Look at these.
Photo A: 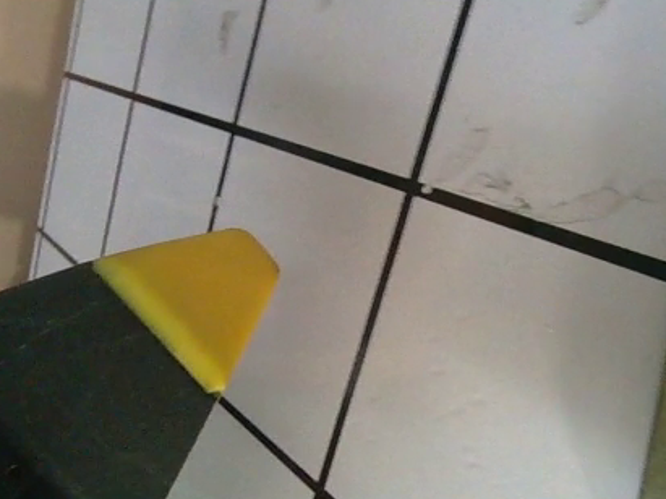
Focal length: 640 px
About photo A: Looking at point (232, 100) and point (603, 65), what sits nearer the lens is point (603, 65).
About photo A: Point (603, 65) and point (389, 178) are 66 mm apart.
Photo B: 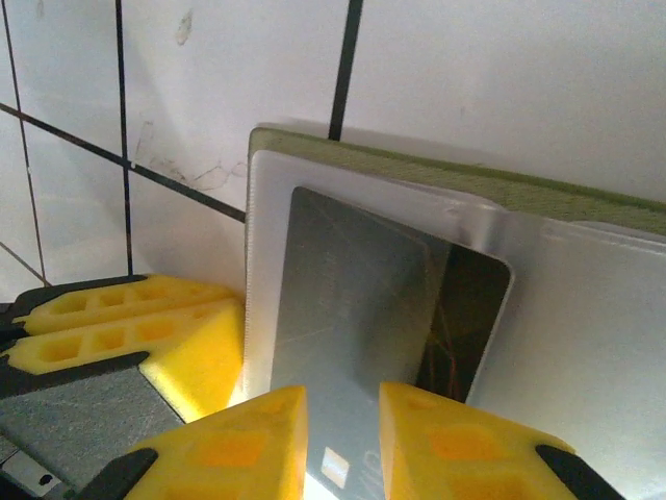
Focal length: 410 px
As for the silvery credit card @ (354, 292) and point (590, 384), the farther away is the silvery credit card @ (354, 292).
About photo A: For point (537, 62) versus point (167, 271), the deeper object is point (537, 62).
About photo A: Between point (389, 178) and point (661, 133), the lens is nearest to point (661, 133).
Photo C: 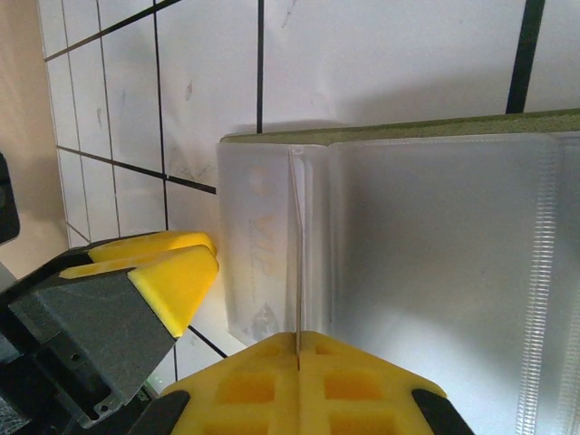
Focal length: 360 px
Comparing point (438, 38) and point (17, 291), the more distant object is point (17, 291).
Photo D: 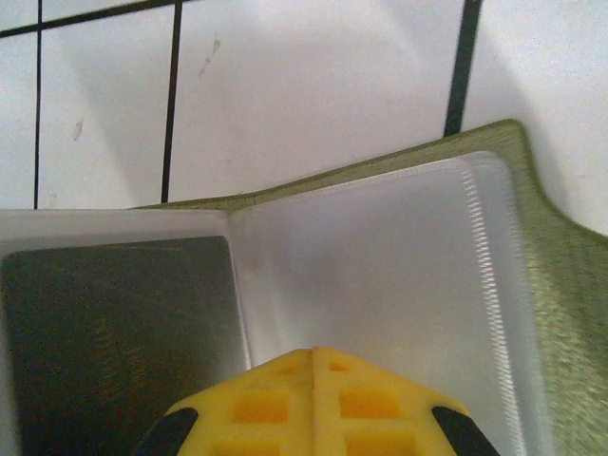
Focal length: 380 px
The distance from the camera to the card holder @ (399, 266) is 95 mm.
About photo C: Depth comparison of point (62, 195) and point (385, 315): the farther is point (62, 195).
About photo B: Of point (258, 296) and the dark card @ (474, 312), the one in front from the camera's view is the dark card @ (474, 312).
